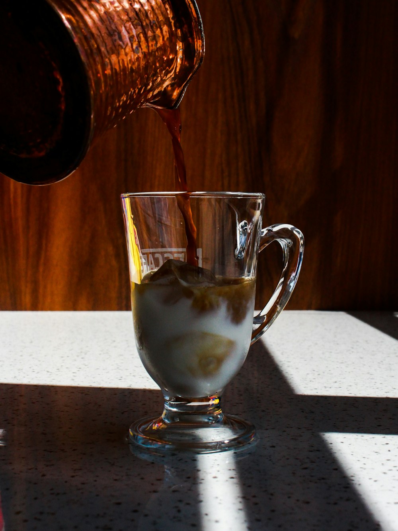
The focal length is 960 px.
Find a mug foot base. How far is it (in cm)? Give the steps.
Position in the image: (192, 435)
Endpoints: (129, 436), (254, 434)
Size in the image = sqrt((254 - 129)**2 + (436 - 434)**2) = 125 px
Physical size ~ 6.8 cm
Distance from the camera = focal length * physical size / size in the image = 960 * 6.8 / 125 = 52.2 cm
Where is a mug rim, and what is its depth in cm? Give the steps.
Position in the image: (196, 194)
Endpoints: (120, 194), (265, 194)
Size in the image = 265 - 120 = 145 px
Physical size ~ 7.8 cm
Distance from the camera = focal length * physical size / size in the image = 960 * 7.8 / 145 = 51.6 cm
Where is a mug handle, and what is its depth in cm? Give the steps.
Position in the image: (287, 275)
Endpoints: (252, 343), (291, 226)
Size in the image = sqrt((291 - 252)**2 + (343 - 226)**2) = 123 px
Physical size ~ 7.3 cm
Distance from the camera = focal length * physical size / size in the image = 960 * 7.3 / 123 = 57.0 cm
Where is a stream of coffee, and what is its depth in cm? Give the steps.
Position in the image: (180, 179)
Endpoints: (170, 109), (194, 264)
Size in the image = sqrt((194 - 170)**2 + (264 - 109)**2) = 157 px
Physical size ~ 9.3 cm
Distance from the camera = focal length * physical size / size in the image = 960 * 9.3 / 157 = 56.9 cm
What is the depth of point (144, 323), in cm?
52.6
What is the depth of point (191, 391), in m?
0.525
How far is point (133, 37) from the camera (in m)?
0.493
